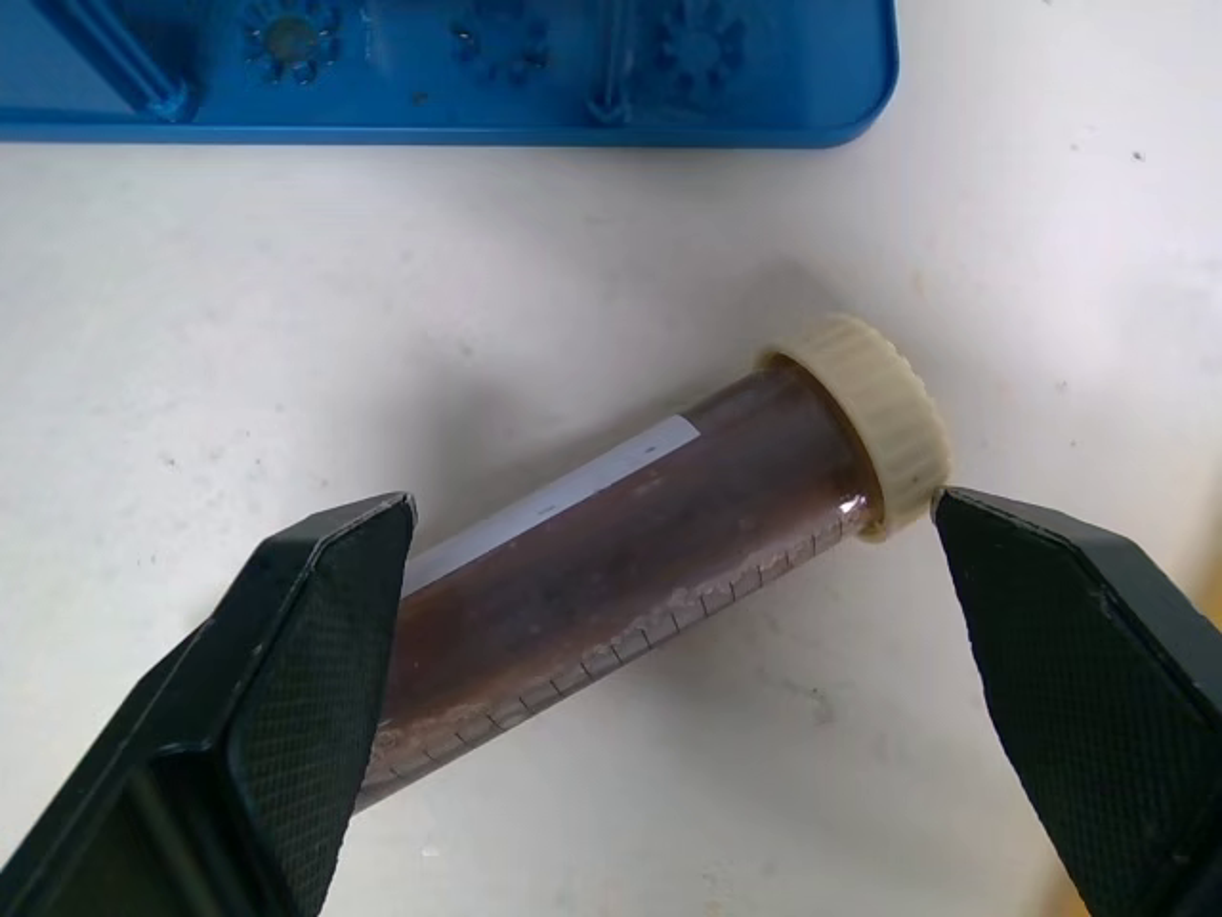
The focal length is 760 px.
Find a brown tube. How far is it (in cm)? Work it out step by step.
Location: (766, 478)
Edge pixels: (577, 503), (654, 646)
Apparent size = sqrt((654 - 577)^2 + (646 - 503)^2) = 162 px
Real size: about 2.3 cm
Depth = focal length * real size / apparent size = 760 * 2.3 / 162 = 10.8 cm
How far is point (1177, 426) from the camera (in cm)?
13.3
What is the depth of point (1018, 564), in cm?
8.0
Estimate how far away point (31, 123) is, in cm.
11.9
